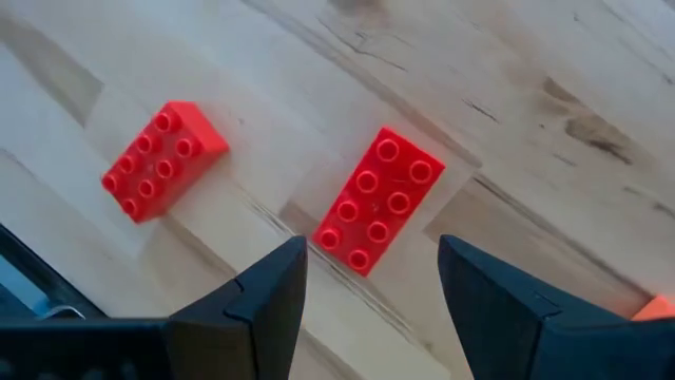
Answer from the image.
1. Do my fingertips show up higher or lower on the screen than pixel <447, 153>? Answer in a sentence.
The fingertips are lower in the image.
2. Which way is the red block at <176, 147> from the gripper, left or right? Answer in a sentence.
Horizontally, the red block at <176, 147> is offset from the gripper to the left.
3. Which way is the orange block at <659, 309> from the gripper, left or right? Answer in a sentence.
Horizontally, the orange block at <659, 309> is offset from the gripper to the right.
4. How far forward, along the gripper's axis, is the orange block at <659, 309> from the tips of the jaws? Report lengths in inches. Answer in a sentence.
Along the gripper's pointing direction, the orange block at <659, 309> lies ahead of the fingertips by 1.1in.
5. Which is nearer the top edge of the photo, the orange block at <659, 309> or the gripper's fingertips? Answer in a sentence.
The gripper's fingertips are closer to the top edge than the orange block at <659, 309>.
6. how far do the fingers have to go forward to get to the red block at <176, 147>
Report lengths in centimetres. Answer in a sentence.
The fingertips would draw even with the red block at <176, 147> after a forward move of 6.6cm.
